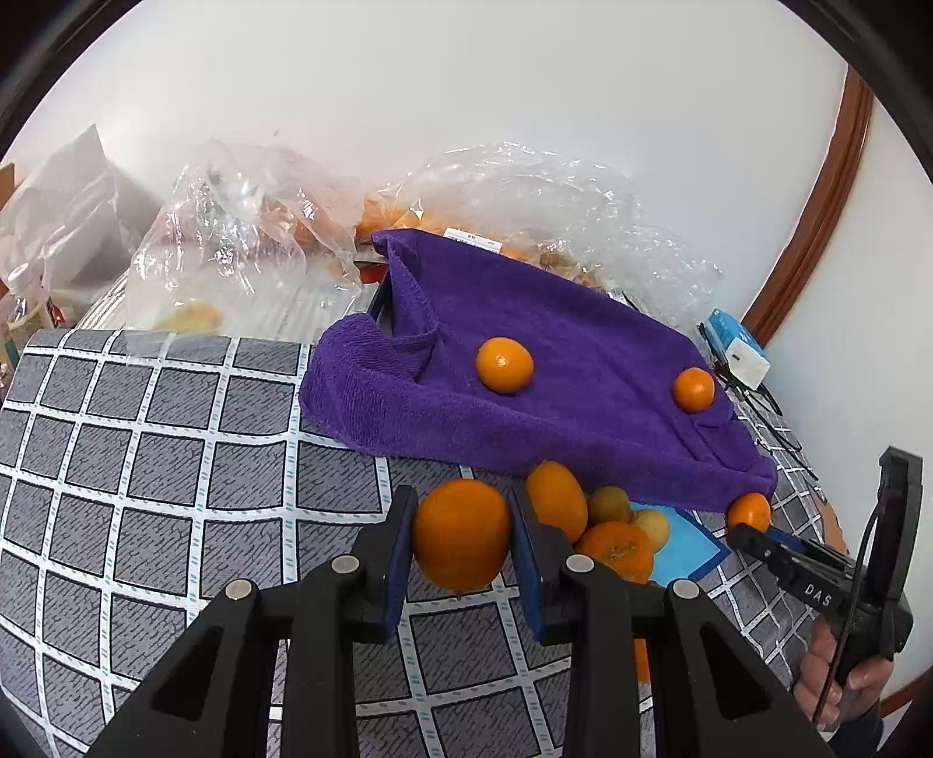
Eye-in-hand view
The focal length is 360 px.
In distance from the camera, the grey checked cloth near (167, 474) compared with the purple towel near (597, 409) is closer.
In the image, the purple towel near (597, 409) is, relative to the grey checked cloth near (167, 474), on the right.
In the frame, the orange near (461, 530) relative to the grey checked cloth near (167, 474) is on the right.
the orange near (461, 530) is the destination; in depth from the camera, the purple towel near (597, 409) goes closer
